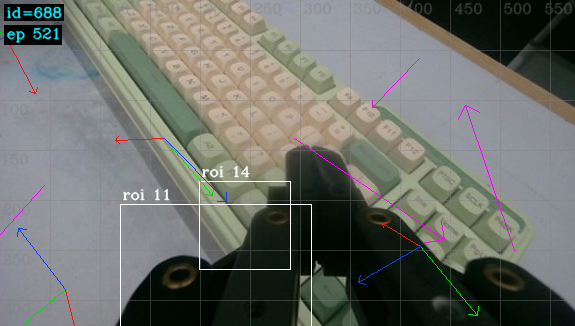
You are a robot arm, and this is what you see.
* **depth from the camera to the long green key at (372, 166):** 177 mm
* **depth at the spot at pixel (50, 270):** 141 mm
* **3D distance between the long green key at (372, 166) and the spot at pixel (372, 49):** 213 mm
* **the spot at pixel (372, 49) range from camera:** 337 mm
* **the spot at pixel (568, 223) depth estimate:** 230 mm
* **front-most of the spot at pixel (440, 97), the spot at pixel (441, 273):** The spot at pixel (441, 273)
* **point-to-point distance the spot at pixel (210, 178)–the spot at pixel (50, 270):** 87 mm
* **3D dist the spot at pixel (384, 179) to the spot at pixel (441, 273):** 122 mm
